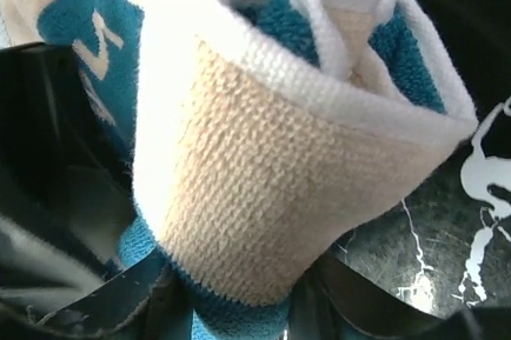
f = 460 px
the towel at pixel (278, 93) lateral offset from jaws (centimeters; use signs: + is right) = 0.7
